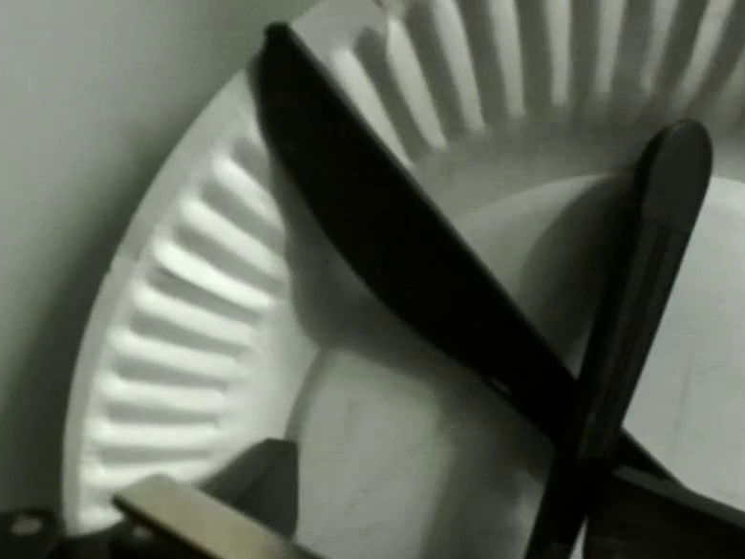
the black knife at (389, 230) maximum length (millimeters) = 93
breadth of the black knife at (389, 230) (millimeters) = 20
